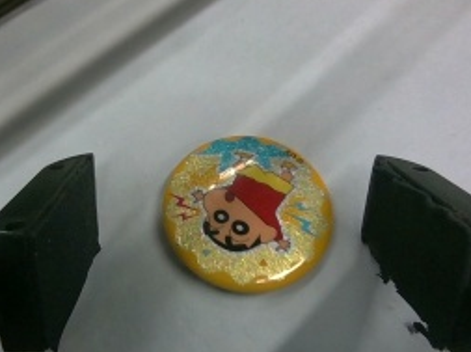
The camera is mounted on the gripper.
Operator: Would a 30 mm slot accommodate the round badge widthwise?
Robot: no
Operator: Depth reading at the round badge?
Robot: 105 mm
